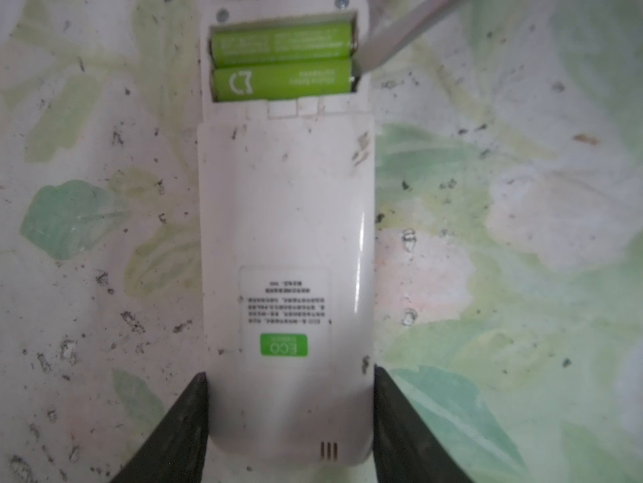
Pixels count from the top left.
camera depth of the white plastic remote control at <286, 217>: 7.8 cm
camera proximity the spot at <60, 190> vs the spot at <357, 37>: The spot at <357, 37>
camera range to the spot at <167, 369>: 10.9 cm
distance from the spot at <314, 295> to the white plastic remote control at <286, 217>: 2.3 cm
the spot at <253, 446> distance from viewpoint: 8.7 cm
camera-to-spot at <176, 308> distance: 10.5 cm
